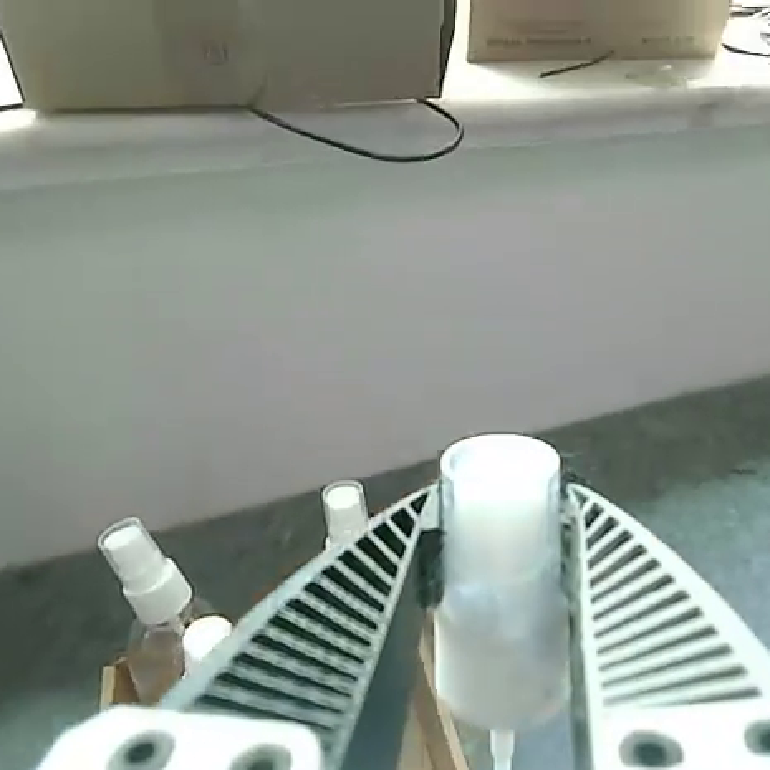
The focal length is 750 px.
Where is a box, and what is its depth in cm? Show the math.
Pixel: (81, 53)
Endpoints: (9, 55), (444, 55)
Size in pixels = 444 − 9 = 435 px
True size ≈ 18.2 cm
Depth = focal length × true size / size in pixels = 750 × 18.2 / 435 = 31.4 cm
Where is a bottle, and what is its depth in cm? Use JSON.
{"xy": [158, 591], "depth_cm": 30.5}
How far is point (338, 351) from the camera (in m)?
0.48
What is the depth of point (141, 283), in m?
0.40
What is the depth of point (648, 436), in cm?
59.9
